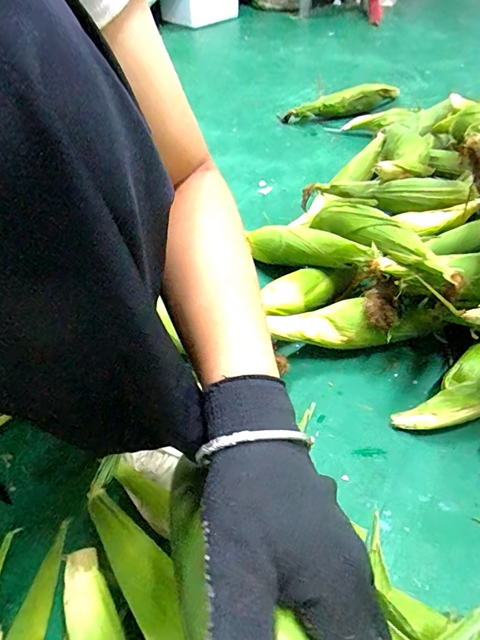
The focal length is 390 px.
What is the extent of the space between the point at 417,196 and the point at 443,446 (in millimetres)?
370

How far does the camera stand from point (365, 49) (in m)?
1.518

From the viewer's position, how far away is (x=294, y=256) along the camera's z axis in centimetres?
64.2

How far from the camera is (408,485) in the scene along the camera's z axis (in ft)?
1.522

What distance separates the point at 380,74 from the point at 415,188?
3.642 feet

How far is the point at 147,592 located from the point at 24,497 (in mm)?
252

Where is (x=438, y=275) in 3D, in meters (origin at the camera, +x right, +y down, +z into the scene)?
(0.238, -0.053, 0.473)

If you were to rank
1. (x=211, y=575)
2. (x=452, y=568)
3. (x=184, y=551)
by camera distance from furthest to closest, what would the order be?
1. (x=452, y=568)
2. (x=184, y=551)
3. (x=211, y=575)

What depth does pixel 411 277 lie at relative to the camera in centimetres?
49.2

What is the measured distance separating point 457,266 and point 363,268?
0.118m

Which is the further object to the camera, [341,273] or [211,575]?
[341,273]

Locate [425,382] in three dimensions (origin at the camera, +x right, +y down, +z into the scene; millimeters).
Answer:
(257, 87, 546)

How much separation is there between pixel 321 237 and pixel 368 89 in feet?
2.152

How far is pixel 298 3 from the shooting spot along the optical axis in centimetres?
180.8

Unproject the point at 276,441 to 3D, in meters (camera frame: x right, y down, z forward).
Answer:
(0.018, 0.060, 0.195)

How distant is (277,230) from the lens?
651mm

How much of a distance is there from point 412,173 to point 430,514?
504mm

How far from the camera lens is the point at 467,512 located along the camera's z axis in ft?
1.451

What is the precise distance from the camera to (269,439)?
0.194 m

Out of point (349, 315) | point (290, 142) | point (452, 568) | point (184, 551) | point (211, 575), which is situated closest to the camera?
point (211, 575)

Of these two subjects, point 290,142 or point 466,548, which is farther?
point 290,142

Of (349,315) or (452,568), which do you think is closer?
(452,568)

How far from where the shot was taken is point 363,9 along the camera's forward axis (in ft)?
6.146
